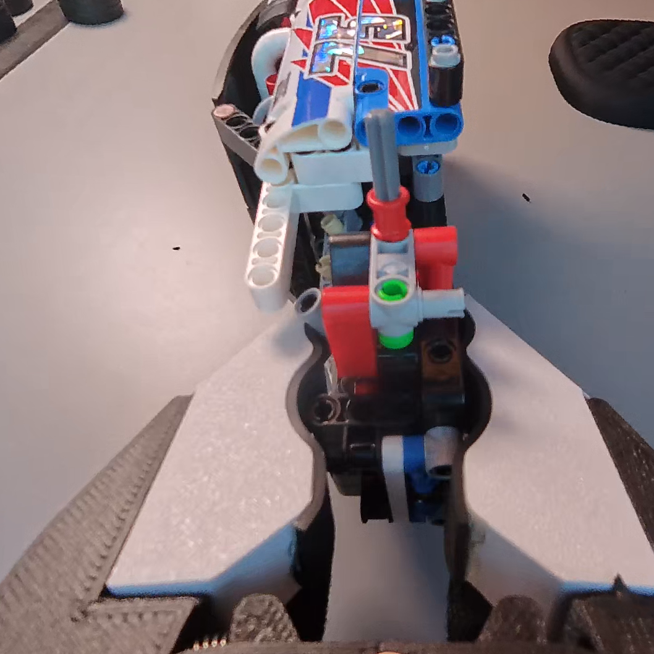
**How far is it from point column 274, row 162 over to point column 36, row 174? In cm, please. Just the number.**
23.4

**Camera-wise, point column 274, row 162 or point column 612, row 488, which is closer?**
point column 612, row 488

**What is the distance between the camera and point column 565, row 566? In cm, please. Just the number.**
6.0

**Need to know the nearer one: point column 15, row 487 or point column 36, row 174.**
point column 15, row 487

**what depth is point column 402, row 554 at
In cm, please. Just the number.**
15.9

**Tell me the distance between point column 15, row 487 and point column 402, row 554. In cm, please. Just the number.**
13.4

